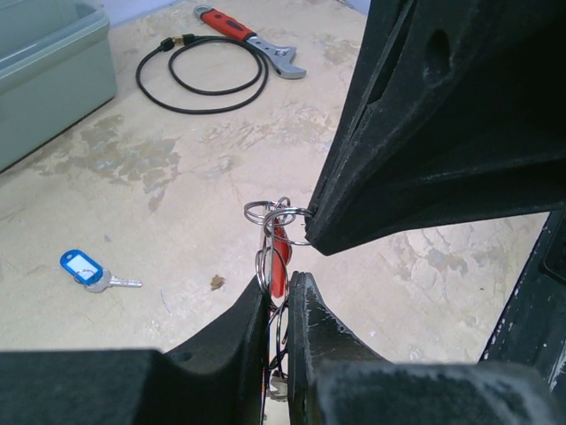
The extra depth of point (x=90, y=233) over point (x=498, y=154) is 32.5 cm.
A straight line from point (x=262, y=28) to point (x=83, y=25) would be 32.5 cm long.
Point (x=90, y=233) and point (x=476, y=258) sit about 42.9 cm from each other.
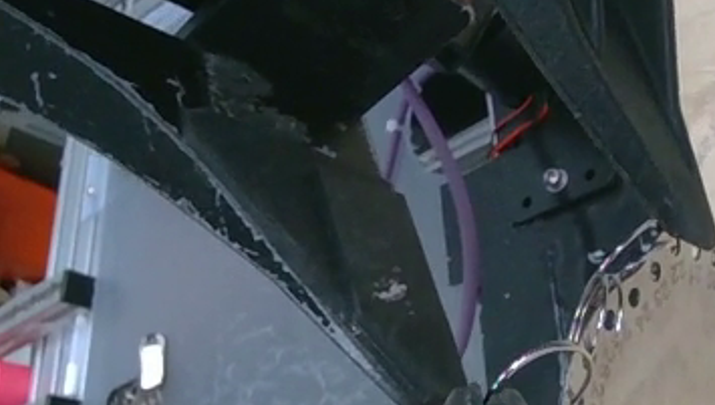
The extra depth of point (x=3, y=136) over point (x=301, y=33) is 226.2 cm.
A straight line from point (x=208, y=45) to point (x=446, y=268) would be 33.1 cm long.
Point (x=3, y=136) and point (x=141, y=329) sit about 191.1 cm from each other.
